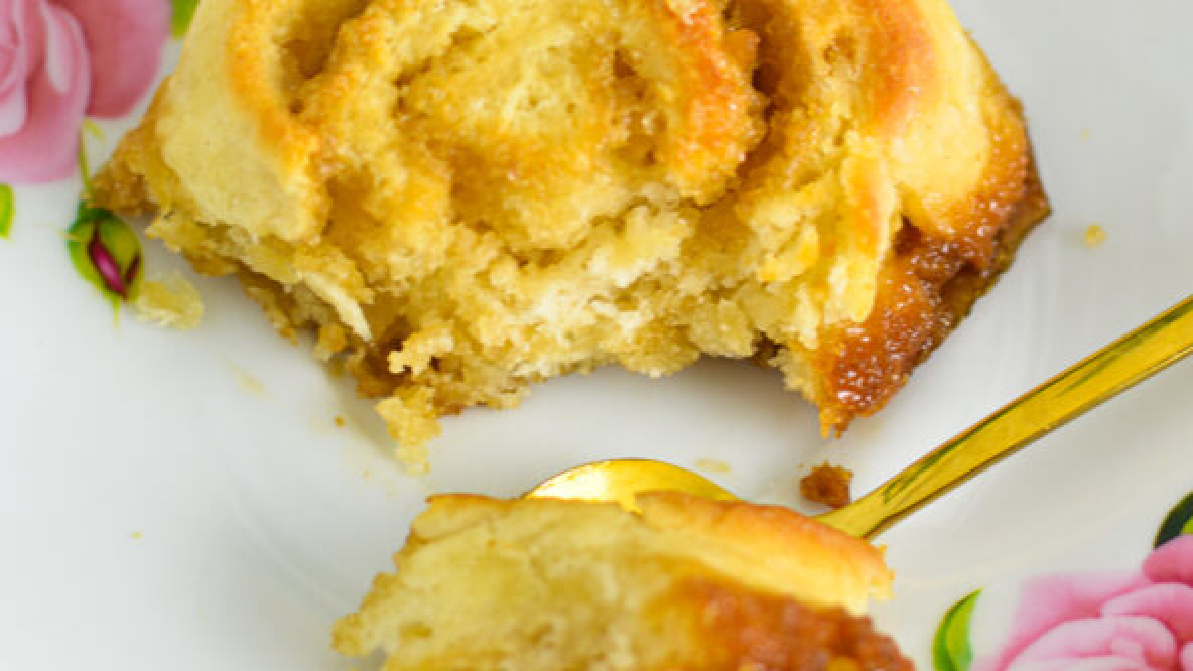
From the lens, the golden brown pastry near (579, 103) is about 28.6 centimetres away.
